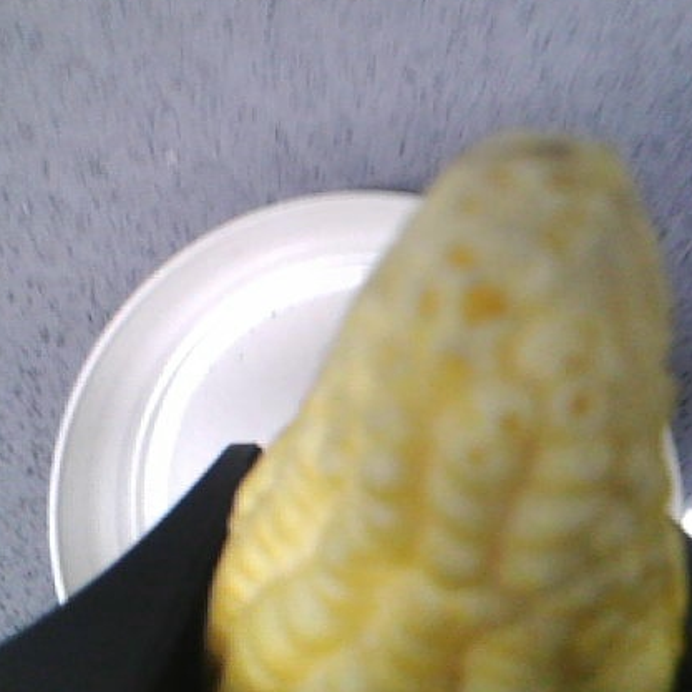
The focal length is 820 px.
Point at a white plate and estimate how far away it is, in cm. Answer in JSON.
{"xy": [204, 365], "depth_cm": 28.5}
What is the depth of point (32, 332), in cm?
31.0
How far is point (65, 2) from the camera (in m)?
0.33
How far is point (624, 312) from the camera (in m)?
0.08
